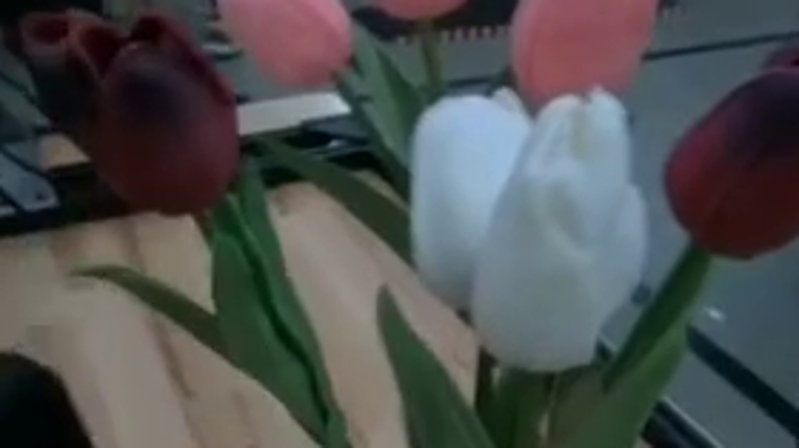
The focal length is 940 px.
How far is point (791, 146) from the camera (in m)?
0.163
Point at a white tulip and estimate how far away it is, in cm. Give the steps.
Pixel: (563, 249)
Endpoints: (494, 209), (643, 258)
Span in the image = √((643 - 494)² + (258 - 209)²) = 157 px
Actual span ≈ 2.9 cm
Distance = focal length · actual span / span in the image = 940 · 2.9 / 157 = 17.4 cm
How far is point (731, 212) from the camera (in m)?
0.174
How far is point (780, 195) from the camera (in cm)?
16.9
